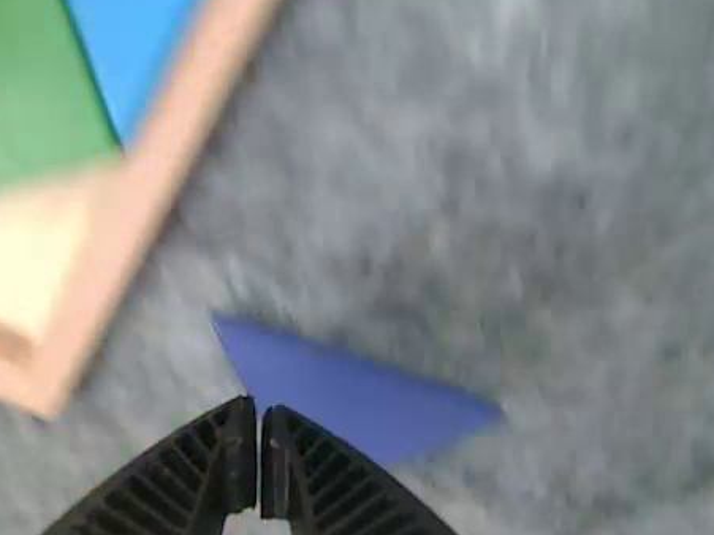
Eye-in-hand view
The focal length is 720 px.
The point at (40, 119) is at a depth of 127 mm.
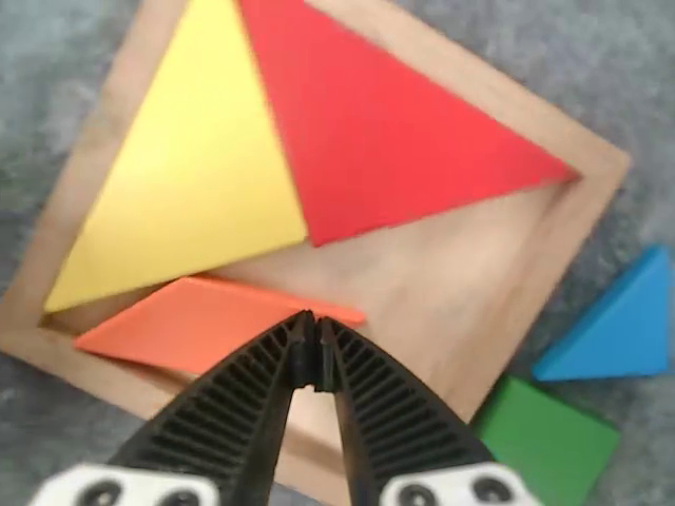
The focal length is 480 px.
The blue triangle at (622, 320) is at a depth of 130 mm.
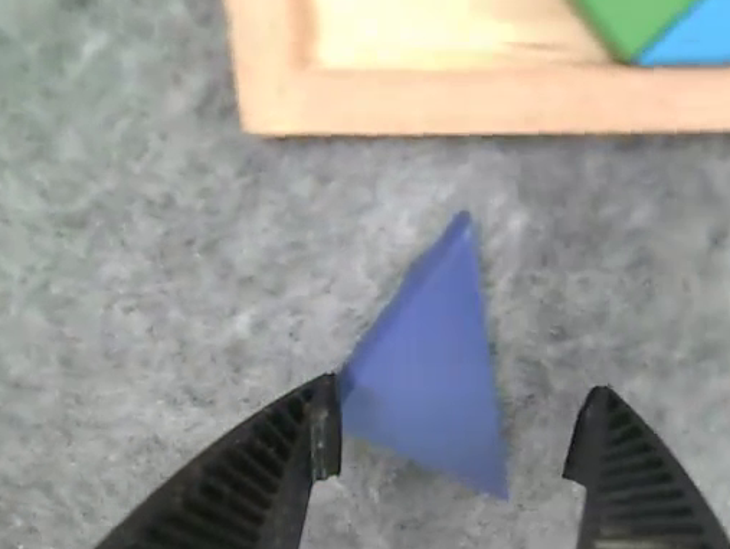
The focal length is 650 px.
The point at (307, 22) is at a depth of 102 mm.
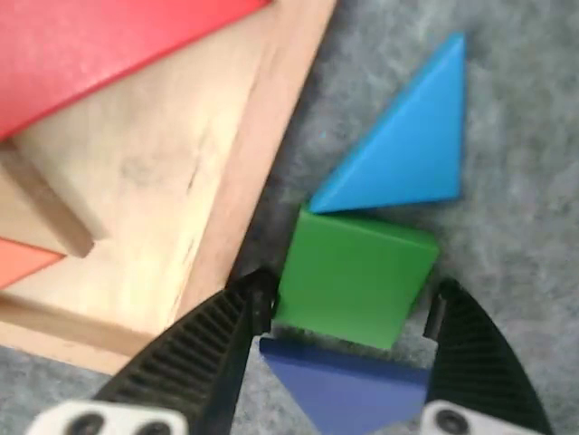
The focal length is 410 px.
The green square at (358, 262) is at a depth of 108 mm.
